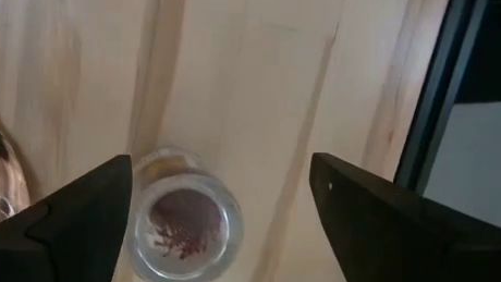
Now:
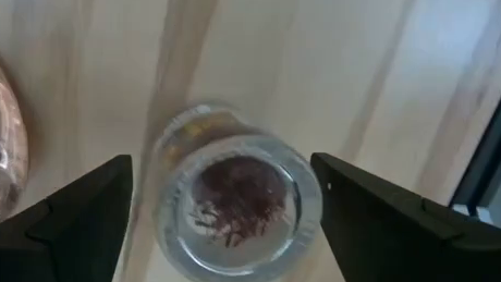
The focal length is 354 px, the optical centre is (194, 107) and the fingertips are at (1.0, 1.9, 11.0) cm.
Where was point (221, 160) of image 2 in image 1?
[172, 192]
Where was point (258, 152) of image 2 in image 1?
[201, 188]
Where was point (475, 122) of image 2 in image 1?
[389, 159]
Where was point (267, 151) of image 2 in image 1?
[207, 187]
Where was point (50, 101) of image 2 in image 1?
[46, 165]
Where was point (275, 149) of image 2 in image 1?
[214, 186]
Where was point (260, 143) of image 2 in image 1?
[203, 181]
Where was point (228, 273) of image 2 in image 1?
[179, 278]
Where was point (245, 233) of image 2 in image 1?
[191, 250]
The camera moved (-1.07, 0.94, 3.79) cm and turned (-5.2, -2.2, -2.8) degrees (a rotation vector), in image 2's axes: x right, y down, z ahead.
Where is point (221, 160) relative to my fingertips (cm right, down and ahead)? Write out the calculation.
In image 1: (172, 192)
Lens distortion: small
Without the rotation = (172, 192) rotated by (5.2, 2.2, 2.8) degrees = (183, 158)
Disparity in x = 183 - 221 = -38 px
Pixels from centre = 183 - 194 = -11 px
Depth = (focal length * move right - pixels from centre * move ahead) / disparity = (354 * (-1.07) - (-11) * 3.79) / (-38) = (-378.78 - (-41.69)) / (-38) = -337.09 / (-38) = 8.9 cm
Right of the camera = (x - centre x) * depth / focal length = (221 - 194) * 8.9 / 354 = 0.7 cm
Down from the camera = (y - centre y) * depth / focal length = (160 - 107) * 8.9 / 354 = 1.3 cm
From the fingertips = (right, down, depth) - fingertips = (0.7, 1.3, 8.9) - (1.0, 1.9, 11.0) = (-0.3, -0.6, -2.1) cm
Between the fingers? maybe
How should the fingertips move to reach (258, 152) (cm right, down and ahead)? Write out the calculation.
In image 1: (201, 188)
Lens distortion: small
Without the rotation = (201, 188) rotated by (5.2, 2.2, 2.8) degrees = (211, 155)
Disparity in x = 211 - 258 = -47 px
Pixels from centre = 211 - 194 = 17 px
Depth = (focal length * move right - pixels from centre * move ahead) / disparity = (354 * (-1.07) - 17 * 3.79) / (-47) = (-378.78 - 64.43) / (-47) = -443.21 / (-47) = 9.4 cm
Right of the camera = (x - centre x) * depth / focal length = (258 - 194) * 9.4 / 354 = 1.7 cm
Down from the camera = (y - centre y) * depth / focal length = (152 - 107) * 9.4 / 354 = 1.2 cm
From the fingertips = (right, down, depth) - fingertips = (1.7, 1.2, 9.4) - (1.0, 1.9, 11.0) = (0.7, -0.7, -1.6) cm
Between the fingers? maybe
